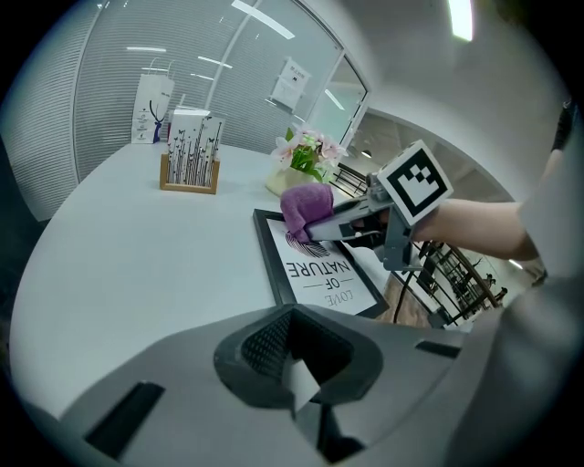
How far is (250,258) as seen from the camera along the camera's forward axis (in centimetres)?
15.4

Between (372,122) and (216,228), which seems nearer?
(216,228)

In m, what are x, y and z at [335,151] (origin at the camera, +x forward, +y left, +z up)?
(0.294, -0.105, 0.199)

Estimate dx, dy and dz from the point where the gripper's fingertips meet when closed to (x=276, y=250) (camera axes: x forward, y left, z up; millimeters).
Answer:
(58, 26, 33)

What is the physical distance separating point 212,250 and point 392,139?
561.4cm

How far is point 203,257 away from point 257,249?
0.064m

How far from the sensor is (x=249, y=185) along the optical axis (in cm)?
32.9

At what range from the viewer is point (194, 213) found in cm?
17.3

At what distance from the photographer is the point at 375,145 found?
3.819 meters

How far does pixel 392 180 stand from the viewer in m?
0.116

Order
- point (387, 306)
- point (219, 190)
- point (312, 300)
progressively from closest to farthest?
point (312, 300) < point (387, 306) < point (219, 190)

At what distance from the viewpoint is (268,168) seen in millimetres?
550

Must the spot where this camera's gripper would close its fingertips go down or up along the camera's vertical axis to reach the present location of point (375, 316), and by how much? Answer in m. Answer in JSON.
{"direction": "down", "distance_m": 0.050}

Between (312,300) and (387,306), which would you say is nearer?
(312,300)

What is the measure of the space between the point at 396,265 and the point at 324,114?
2.254 metres

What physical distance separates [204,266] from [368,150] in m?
5.675

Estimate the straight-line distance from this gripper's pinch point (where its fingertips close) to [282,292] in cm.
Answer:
2.4

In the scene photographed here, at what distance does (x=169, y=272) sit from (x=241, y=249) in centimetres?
8.1

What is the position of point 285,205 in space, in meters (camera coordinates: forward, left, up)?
(0.198, 0.010, 0.042)

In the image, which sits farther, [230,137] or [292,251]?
[230,137]

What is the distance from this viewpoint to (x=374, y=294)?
0.172 meters

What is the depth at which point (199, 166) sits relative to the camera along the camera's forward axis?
202 mm

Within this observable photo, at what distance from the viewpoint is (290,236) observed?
20.6 centimetres

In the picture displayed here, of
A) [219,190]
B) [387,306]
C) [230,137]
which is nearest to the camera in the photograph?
[387,306]

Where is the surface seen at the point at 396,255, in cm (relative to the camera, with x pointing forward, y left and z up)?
(16.0, -14.3, -3.0)

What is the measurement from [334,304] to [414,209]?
0.133m

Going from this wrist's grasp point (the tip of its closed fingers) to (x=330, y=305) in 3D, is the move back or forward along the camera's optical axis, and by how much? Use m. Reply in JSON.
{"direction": "forward", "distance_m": 0.026}
